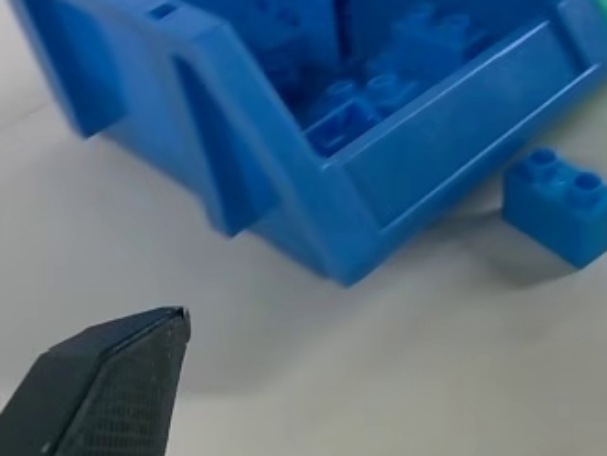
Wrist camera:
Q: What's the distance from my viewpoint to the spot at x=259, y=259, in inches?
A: Roughly 8.6 in from the viewpoint.
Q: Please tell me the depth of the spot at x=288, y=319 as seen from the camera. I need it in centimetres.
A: Close to 19.7 cm.
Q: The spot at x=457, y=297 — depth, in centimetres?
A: 19.3 cm.
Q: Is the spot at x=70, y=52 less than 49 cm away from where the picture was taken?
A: Yes
